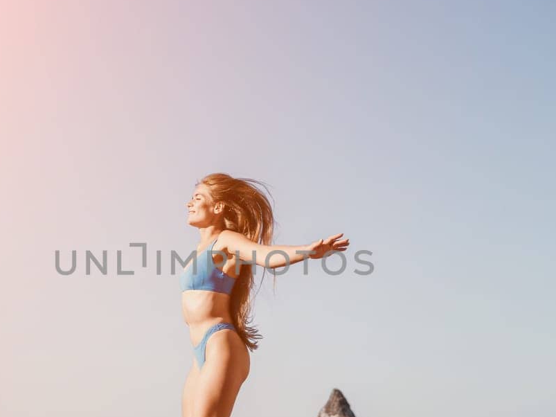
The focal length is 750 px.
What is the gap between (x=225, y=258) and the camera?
565 cm

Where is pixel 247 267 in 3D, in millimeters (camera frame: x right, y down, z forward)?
(-245, 466, 5898)

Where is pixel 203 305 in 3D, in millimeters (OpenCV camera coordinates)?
(-570, 736, 5634)

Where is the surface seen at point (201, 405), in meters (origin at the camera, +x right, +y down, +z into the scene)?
(-0.55, 1.42, 5.28)

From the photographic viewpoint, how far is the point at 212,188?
606 cm

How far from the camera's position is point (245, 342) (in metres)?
5.83

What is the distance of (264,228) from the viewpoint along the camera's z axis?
20.1 feet

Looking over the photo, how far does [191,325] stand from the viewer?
227 inches

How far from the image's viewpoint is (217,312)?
563 cm

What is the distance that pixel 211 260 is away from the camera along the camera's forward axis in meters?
5.67

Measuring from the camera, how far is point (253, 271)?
5.93m

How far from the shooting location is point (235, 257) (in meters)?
5.58
